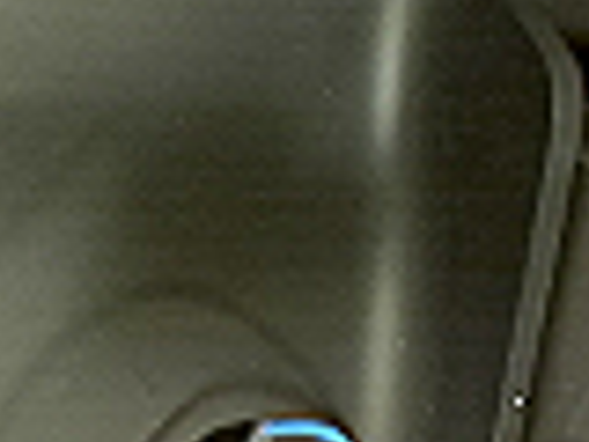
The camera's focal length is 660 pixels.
camera to point (533,261) distance pls
Around 183 millimetres
distance camera point (474,25)
Around 182 millimetres
I want to know how far point (298,313) is from the camera.
Around 202 millimetres
For the log: distance between point (533,261) and point (386,158)?
Around 52 millimetres
depth from camera for point (327,128)
Around 191 millimetres
